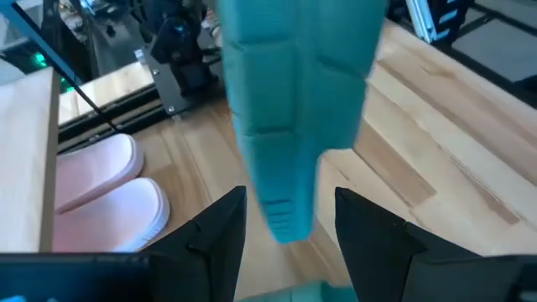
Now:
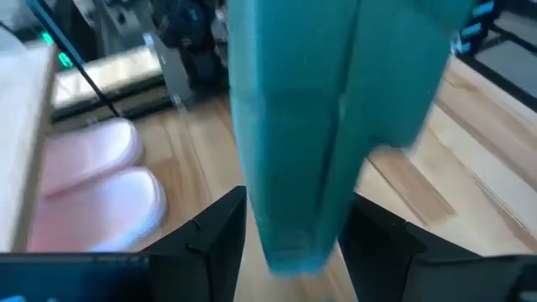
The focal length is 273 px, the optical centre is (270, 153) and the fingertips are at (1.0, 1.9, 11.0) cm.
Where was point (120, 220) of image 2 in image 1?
[128, 225]
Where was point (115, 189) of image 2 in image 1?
[122, 198]
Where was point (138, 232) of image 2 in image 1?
[146, 236]
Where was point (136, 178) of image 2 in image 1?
[140, 186]
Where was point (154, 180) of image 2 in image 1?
[157, 187]
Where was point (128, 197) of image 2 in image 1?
[135, 205]
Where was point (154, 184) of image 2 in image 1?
[157, 191]
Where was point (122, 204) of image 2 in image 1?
[129, 211]
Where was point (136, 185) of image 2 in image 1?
[141, 193]
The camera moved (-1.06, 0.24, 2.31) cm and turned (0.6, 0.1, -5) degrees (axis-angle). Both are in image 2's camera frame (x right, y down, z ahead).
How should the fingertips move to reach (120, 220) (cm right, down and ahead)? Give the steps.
Same point in image 1: (128, 225)
Lens distortion: small
With the camera's turn undone = (128, 225) rotated by (-0.6, -0.1, 5) degrees = (121, 215)
Shift in y = 215 − 220 = -5 px, too small to triangulate
Depth ≈ 28.2 cm
Right of the camera ≈ -15.7 cm
Down from the camera ≈ 7.0 cm
From the fingertips = (right, down, depth) − fingertips = (-15.7, 7.0, 28.2) − (1.0, 1.9, 11.0) = (-16.7, 5.1, 17.2) cm
Would closing now pinch that exact spot? no
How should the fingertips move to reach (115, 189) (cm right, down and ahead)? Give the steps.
Same point in image 1: (122, 198)
Lens distortion: small
With the camera's turn undone = (122, 198) rotated by (-0.6, -0.1, 5) degrees = (118, 188)
Shift in x = 118 − 115 = 3 px, too small to triangulate
Depth ≈ 30.1 cm
Right of the camera ≈ -17.3 cm
Down from the camera ≈ 4.0 cm
From the fingertips = (right, down, depth) − fingertips = (-17.3, 4.0, 30.1) − (1.0, 1.9, 11.0) = (-18.3, 2.1, 19.1) cm
Would closing now pinch that exact spot? no
